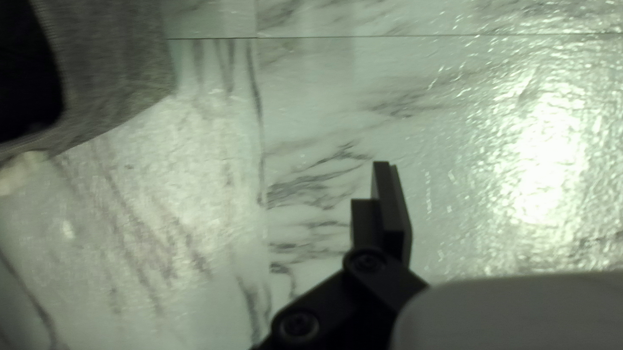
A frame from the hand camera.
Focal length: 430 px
Measured from the camera, the spot at pixel 64,338 is 41.8 centimeters away.
Judging by eye, the spot at pixel 450,176 is 34.6 centimeters from the camera.
The camera's distance to the spot at pixel 70,315 comes out to 41.0 centimeters.
Checking the spot at pixel 221,275 against the spot at pixel 568,30, the farther from the camera turns out to be the spot at pixel 221,275.
When the spot at pixel 94,236 and the spot at pixel 420,311 are compared by distance to the camera, the closer is the spot at pixel 420,311.
